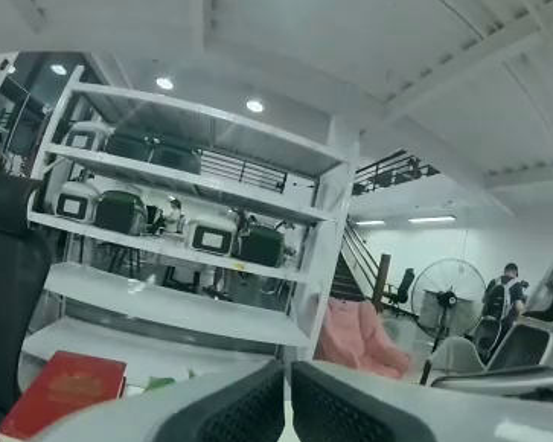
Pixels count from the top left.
Prompt: What distance separates the point at (422, 241) from the camera?
Response: Estimated at 4.89 m.

Prompt: What distance separates the point at (488, 148) from the camera?
Response: Estimated at 2.21 m.

Prompt: What distance separates the point at (121, 282) from the camera?
Response: Estimated at 1.53 m.

Prompt: What distance separates the point at (395, 363) from the camera?
Response: Estimated at 1.43 m.

Prompt: What distance separates the point at (233, 313) from the camera?
Response: Estimated at 1.61 m.

